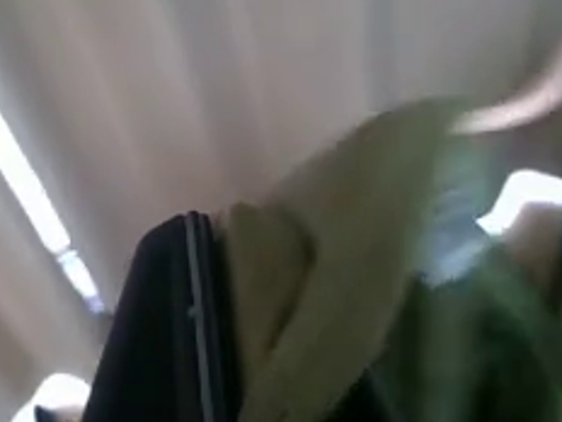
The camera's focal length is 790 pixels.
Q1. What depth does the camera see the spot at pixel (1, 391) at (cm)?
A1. 115.4 cm.

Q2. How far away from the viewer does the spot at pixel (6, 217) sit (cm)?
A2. 85.6 cm.

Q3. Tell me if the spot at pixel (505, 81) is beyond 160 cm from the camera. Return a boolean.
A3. False

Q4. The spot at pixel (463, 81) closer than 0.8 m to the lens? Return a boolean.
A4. False

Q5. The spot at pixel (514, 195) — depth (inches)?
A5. 51.0 in.

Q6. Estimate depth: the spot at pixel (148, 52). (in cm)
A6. 80.0 cm.

